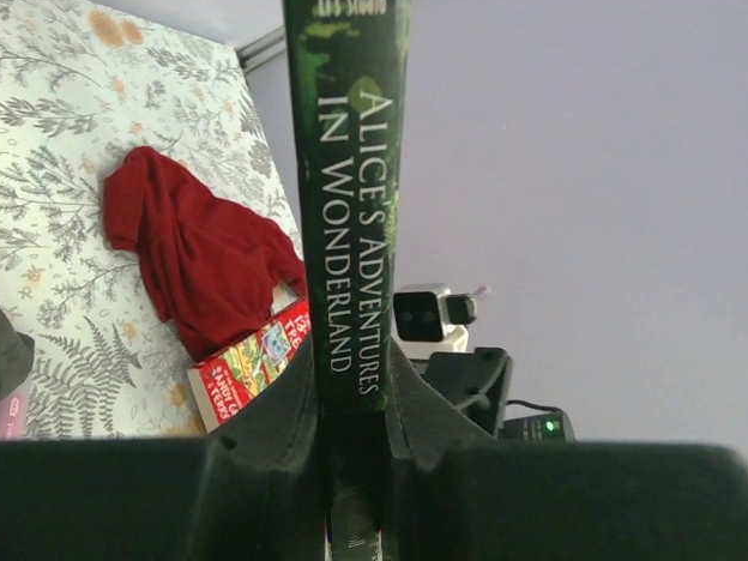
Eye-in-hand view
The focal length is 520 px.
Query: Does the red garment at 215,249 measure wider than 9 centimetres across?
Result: Yes
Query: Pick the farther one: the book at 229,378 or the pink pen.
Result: book
